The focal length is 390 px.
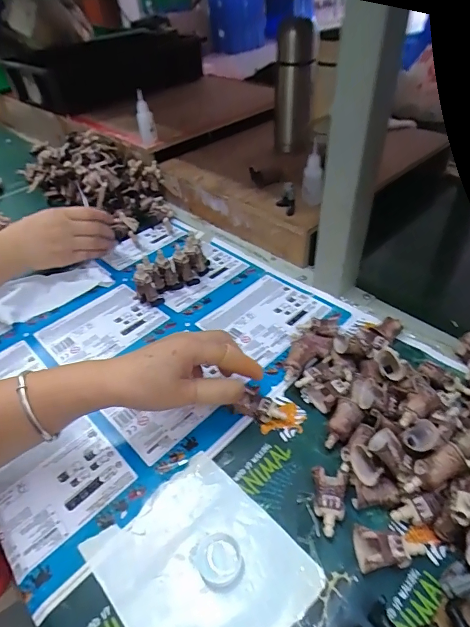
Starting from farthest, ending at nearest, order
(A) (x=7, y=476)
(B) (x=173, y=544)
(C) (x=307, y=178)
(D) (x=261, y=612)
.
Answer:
1. (C) (x=307, y=178)
2. (A) (x=7, y=476)
3. (B) (x=173, y=544)
4. (D) (x=261, y=612)

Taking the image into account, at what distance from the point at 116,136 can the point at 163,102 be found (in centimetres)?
25.0

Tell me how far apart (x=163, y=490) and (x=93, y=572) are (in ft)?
0.246

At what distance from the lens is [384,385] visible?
37.4cm

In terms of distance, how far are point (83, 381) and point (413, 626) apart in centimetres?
29.1

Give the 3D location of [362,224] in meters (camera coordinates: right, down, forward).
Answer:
(0.143, -0.100, 0.436)

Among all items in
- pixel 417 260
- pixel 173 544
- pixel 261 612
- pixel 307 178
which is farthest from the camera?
pixel 417 260

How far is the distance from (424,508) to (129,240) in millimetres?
525

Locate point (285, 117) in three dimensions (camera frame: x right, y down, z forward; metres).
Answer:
(0.086, -0.332, 0.658)

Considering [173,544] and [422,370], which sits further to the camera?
[422,370]

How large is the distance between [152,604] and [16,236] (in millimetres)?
427

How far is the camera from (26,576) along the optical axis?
0.963ft

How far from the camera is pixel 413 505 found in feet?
0.976

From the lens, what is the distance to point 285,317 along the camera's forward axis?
0.479 m

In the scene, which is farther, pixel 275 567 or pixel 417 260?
pixel 417 260

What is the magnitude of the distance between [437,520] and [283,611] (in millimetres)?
131

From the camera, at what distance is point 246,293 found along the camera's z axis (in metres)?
0.516

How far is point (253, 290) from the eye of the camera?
1.709ft

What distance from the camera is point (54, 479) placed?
0.347 m

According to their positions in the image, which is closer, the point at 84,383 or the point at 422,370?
the point at 84,383

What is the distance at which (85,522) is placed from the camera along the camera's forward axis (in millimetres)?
320

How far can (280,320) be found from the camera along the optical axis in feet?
1.560

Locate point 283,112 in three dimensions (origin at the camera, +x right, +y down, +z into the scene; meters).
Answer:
(0.082, -0.341, 0.657)
